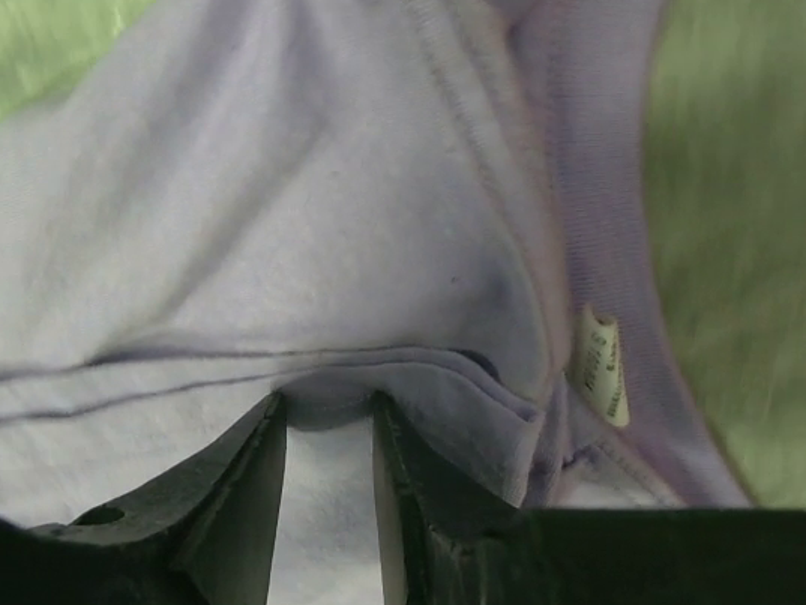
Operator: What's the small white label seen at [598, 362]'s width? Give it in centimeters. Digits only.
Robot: 1.0
